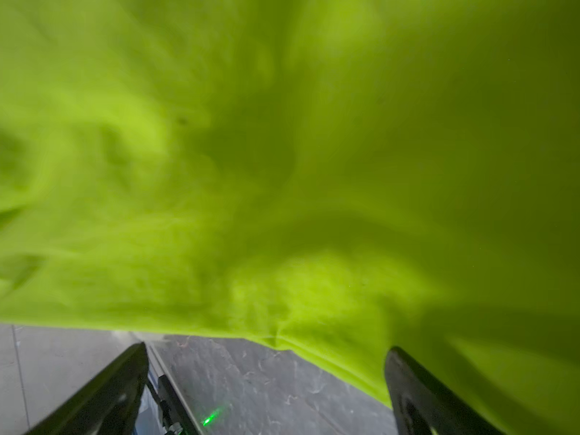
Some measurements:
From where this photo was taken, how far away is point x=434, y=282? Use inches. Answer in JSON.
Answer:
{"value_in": 3.9}
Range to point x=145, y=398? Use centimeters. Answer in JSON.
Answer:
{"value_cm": 37.3}
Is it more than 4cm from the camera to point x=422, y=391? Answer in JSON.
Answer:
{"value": true}
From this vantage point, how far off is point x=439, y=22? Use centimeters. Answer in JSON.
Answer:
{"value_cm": 8.1}
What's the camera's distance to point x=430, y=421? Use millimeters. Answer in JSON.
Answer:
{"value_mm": 73}
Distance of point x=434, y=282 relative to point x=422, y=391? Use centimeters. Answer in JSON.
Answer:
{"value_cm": 3.7}
